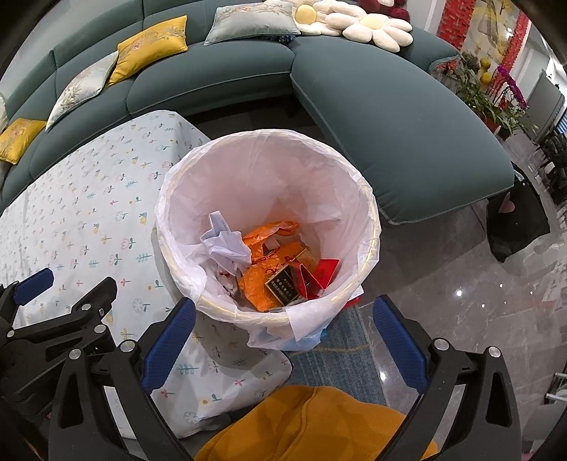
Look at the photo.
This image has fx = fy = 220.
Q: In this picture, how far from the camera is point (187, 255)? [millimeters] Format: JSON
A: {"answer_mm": 220}
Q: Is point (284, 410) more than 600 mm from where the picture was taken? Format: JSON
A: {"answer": false}
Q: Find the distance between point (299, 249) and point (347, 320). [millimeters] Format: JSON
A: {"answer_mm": 362}
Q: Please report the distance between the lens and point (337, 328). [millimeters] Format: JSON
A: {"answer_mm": 613}
